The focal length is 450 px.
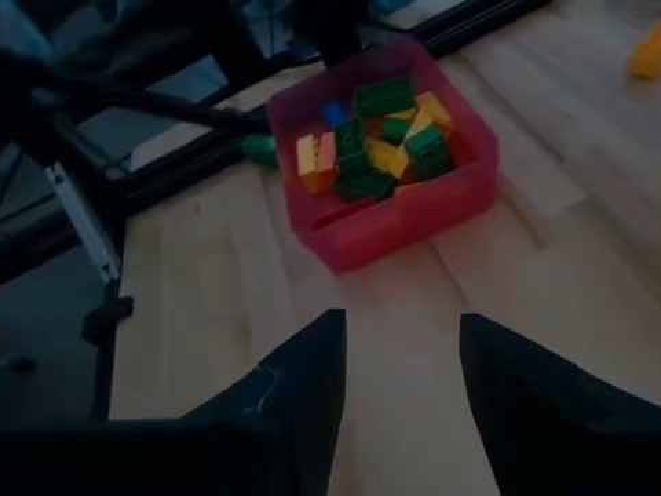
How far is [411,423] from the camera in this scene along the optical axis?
30.7 centimetres

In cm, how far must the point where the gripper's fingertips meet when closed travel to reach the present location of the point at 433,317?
25.2

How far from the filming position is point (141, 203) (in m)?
0.615

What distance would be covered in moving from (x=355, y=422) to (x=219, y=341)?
16.2 centimetres

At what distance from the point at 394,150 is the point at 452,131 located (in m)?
0.063

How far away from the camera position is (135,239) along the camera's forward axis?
0.586 metres

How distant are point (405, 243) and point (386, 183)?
66 mm

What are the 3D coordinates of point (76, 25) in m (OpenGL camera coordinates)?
(-0.582, 0.511, -1.074)

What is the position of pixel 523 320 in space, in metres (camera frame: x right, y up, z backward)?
(0.143, -0.053, -0.319)

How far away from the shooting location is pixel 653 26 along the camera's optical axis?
45.5 centimetres

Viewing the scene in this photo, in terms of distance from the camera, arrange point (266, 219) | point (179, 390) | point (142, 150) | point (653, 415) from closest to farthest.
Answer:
point (653, 415) → point (179, 390) → point (266, 219) → point (142, 150)

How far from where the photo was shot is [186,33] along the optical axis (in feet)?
2.765

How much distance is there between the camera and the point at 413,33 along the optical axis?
59.7cm

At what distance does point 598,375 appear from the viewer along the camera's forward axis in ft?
0.908

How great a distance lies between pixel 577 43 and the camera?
19.13 inches

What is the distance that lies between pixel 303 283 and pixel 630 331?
0.268 m

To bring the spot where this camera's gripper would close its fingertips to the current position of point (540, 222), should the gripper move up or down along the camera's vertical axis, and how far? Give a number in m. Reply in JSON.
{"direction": "up", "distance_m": 0.040}

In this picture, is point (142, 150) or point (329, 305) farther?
point (142, 150)

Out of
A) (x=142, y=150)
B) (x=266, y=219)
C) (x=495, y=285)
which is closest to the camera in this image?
(x=495, y=285)

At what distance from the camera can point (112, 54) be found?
88.1 cm

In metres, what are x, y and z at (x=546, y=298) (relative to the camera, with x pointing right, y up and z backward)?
(0.161, -0.038, -0.322)

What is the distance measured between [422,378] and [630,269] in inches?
6.75

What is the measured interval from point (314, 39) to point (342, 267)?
0.958 ft

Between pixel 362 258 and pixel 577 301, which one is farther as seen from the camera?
pixel 362 258

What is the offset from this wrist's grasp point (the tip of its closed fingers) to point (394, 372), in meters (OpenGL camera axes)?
(0.029, -0.075, -0.227)

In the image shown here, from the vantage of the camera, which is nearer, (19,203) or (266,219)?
(266,219)

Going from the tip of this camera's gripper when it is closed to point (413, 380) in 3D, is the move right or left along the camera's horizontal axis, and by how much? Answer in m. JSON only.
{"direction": "right", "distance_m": 0.042}
